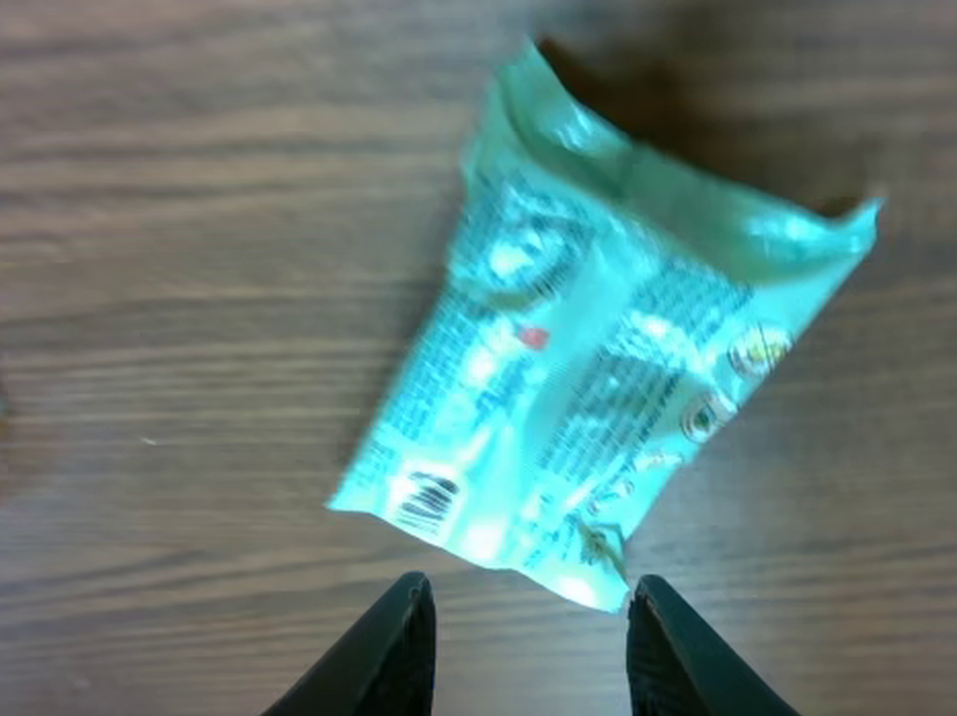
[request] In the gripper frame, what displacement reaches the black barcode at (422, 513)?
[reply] 2.6 cm left, 3.1 cm down, 6.3 cm forward
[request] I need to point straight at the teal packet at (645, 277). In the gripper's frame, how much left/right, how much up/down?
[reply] 2.1 cm right, 3.5 cm up
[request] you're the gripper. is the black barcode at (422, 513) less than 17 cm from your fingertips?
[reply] yes
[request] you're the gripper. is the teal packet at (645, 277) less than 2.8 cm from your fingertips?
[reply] no
